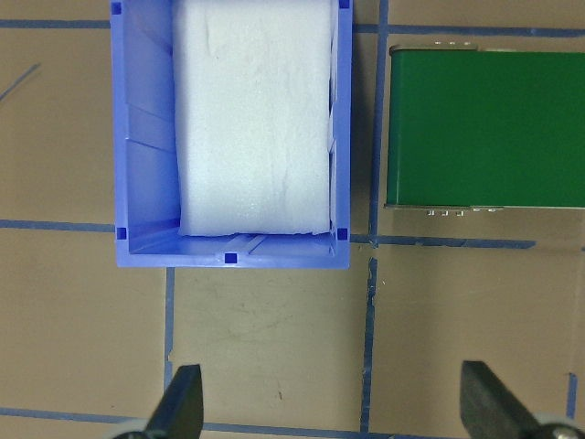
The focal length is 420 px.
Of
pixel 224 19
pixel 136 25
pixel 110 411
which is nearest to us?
pixel 136 25

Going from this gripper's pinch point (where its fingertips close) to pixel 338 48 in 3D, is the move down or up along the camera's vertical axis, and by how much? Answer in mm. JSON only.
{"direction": "up", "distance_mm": 199}

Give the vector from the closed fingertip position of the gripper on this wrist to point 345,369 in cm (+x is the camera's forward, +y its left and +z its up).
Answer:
(34.3, -4.7, -11.8)

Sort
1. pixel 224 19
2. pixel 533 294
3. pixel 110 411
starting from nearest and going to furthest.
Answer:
pixel 224 19
pixel 533 294
pixel 110 411

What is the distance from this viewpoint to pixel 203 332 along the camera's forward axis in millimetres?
509

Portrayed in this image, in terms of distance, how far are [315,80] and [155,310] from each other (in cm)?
32.5

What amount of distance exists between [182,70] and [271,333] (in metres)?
0.31

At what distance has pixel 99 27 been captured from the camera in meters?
0.49

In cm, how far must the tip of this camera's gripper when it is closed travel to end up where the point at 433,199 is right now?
28.9

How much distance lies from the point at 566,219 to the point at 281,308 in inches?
13.46

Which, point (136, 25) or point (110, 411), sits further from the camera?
point (110, 411)

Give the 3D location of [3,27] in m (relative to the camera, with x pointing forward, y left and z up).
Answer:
(0.497, 0.345, 0.229)

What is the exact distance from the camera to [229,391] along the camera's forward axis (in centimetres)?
51.2

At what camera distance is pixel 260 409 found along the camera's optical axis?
0.51 metres

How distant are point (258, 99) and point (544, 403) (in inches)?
18.92

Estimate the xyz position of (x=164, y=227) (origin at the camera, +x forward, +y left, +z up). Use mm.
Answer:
(438, 134, -6)

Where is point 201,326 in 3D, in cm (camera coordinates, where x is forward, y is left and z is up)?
(50.9, 11.2, -12.6)

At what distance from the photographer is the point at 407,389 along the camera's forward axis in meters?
0.50

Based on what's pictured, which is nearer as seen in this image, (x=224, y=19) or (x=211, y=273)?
(x=224, y=19)

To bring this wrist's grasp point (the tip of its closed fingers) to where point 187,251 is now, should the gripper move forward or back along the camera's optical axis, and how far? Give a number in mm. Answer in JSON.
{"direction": "forward", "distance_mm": 220}

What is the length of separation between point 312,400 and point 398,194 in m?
0.27

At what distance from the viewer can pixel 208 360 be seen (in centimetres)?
51.1

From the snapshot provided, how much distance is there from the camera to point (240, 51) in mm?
454

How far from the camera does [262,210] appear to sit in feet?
1.51

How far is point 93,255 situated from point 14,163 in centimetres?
14.6

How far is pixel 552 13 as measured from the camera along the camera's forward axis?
466 millimetres
